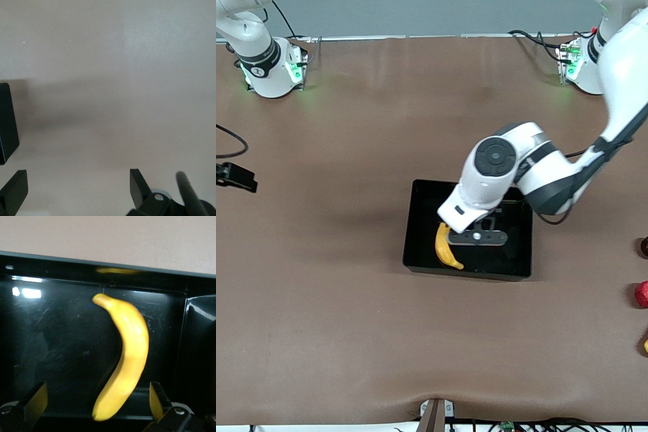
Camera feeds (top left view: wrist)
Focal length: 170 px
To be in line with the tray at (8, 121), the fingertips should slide 23 cm to the left.
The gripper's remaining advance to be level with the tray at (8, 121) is 36 cm.
